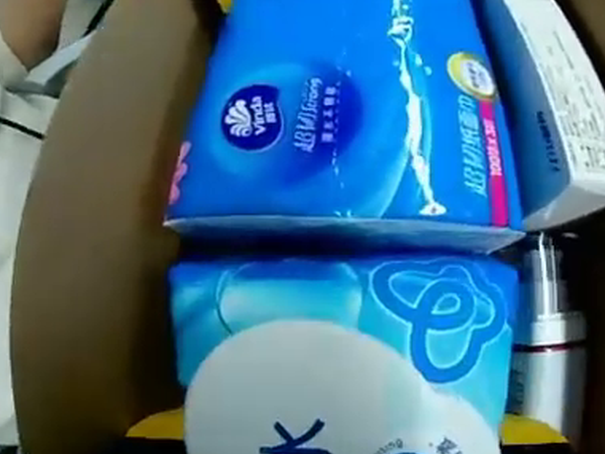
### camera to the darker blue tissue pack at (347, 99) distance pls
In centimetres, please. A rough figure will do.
8 centimetres

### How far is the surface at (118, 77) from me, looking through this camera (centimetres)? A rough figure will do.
8 centimetres

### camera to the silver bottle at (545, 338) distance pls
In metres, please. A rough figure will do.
0.08 metres

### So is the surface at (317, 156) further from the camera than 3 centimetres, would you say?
yes

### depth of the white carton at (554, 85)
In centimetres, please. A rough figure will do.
7 centimetres

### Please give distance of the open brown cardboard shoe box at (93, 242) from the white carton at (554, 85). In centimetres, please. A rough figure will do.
13 centimetres

